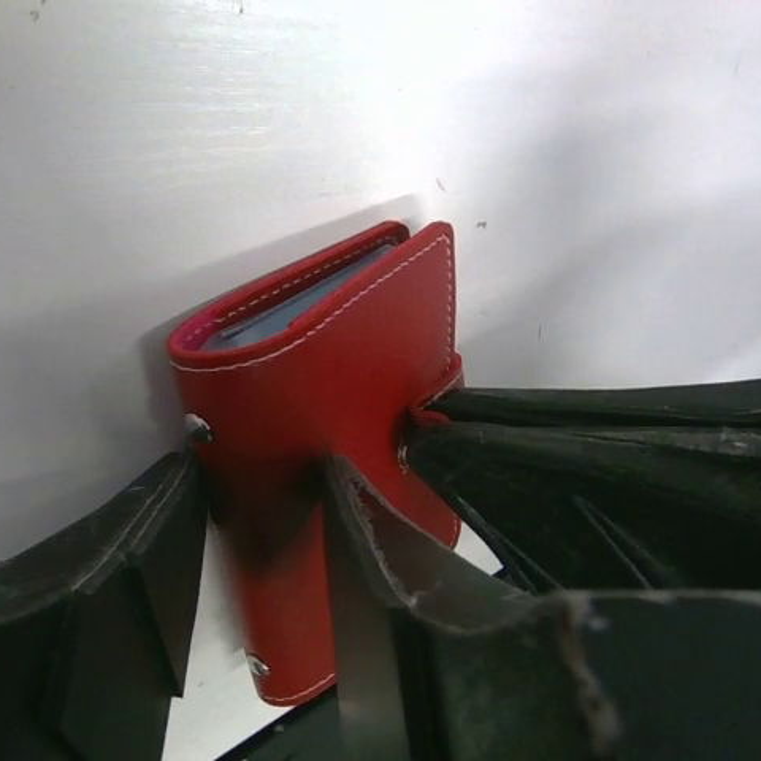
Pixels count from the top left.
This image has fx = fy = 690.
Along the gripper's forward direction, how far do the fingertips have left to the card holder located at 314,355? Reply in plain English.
The axial distance from the jaws to the card holder located at 314,355 is 0.9 cm.

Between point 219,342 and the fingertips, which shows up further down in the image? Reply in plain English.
The fingertips are further down in the image.

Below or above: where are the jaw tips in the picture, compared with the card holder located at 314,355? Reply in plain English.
In the picture, the jaw tips are below the card holder located at 314,355.

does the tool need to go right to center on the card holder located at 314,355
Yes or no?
yes

